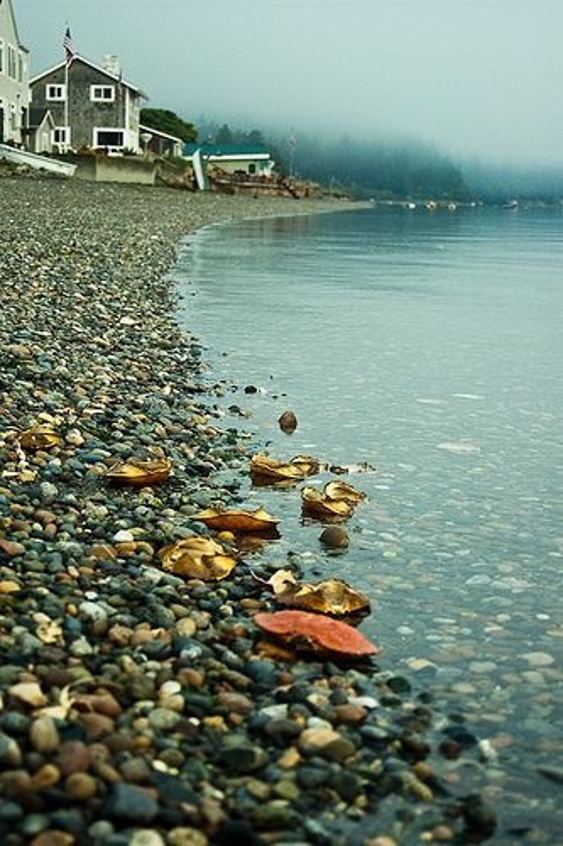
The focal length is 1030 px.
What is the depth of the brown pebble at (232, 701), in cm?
337.3
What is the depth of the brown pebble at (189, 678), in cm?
347.9
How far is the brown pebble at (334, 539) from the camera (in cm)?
532.0
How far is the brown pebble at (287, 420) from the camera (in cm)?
792.6
